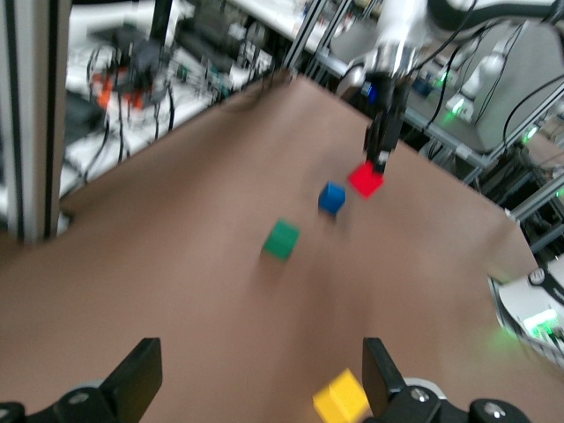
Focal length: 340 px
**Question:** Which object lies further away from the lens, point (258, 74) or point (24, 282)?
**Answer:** point (258, 74)

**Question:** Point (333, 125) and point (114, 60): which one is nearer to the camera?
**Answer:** point (114, 60)

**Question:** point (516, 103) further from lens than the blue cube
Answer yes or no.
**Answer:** Yes

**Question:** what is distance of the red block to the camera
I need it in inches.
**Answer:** 25

